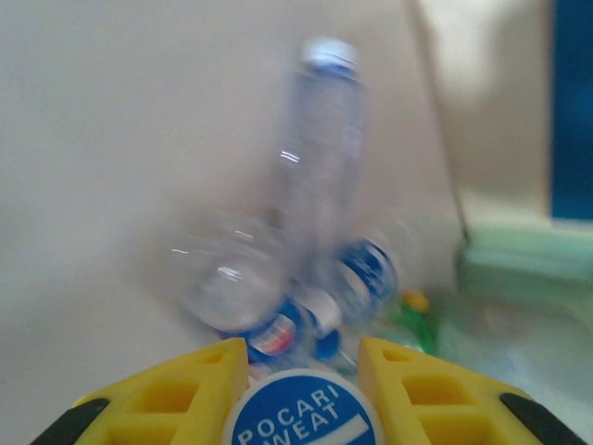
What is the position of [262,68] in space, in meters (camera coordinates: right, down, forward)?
(-0.024, -0.108, 0.256)

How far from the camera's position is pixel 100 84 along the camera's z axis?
0.585 ft

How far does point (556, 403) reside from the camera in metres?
0.36

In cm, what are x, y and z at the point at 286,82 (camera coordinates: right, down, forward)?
(-0.8, -10.6, 27.5)

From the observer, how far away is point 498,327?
433mm

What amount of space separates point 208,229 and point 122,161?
0.07m

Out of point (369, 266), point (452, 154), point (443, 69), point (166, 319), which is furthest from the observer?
point (452, 154)

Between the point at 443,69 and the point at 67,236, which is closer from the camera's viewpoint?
the point at 67,236

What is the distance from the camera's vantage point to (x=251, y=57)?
24.8 centimetres

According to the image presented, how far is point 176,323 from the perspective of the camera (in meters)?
0.23

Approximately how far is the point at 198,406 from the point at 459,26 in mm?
500

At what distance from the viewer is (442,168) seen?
21.49 inches

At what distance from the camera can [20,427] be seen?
171 millimetres

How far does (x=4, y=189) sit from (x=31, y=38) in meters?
0.07

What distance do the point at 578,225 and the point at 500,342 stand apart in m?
0.27

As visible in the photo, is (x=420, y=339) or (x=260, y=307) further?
(x=420, y=339)

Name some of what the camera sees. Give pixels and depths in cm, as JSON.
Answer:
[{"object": "blue-labelled bottle", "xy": [301, 423], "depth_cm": 6.2}]

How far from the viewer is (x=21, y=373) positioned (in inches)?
6.61
